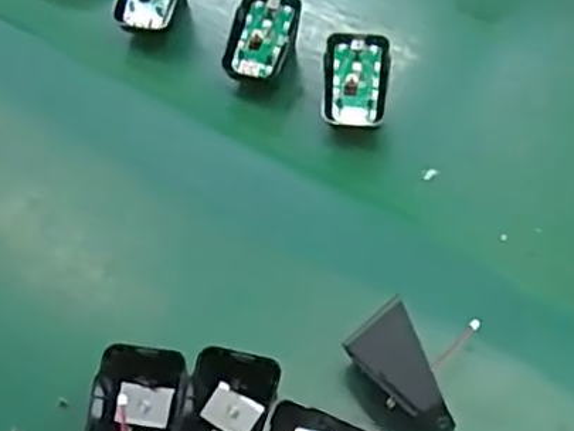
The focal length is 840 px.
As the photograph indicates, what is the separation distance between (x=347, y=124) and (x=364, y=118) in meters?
0.012

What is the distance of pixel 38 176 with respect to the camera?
0.565 meters

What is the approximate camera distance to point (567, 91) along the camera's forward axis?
1.930 ft

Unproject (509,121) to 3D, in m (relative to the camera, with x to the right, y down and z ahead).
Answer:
(0.153, -0.065, 0.569)

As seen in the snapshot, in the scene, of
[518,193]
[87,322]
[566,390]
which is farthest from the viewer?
[518,193]

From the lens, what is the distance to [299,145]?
590 millimetres

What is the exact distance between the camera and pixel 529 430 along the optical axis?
0.425 m

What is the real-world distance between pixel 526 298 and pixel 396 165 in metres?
0.133

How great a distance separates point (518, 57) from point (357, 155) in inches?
5.86

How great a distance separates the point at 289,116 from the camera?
0.607 m

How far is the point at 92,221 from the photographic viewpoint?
1.759 feet

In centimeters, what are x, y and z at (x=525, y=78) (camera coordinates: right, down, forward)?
(17.2, -9.9, 59.5)

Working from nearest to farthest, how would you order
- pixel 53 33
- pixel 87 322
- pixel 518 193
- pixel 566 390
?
1. pixel 566 390
2. pixel 87 322
3. pixel 518 193
4. pixel 53 33

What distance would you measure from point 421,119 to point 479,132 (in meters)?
0.041

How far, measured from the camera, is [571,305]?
47.5 centimetres

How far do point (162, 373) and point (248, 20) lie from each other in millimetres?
286

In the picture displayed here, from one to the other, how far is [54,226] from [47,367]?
99 mm

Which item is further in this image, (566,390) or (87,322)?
(87,322)

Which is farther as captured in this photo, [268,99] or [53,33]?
[53,33]

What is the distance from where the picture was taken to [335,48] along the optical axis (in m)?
0.579

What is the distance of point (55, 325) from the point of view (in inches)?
19.19

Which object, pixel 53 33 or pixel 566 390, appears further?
pixel 53 33

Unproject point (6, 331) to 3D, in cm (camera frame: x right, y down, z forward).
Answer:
(-15.4, 6.5, 48.7)
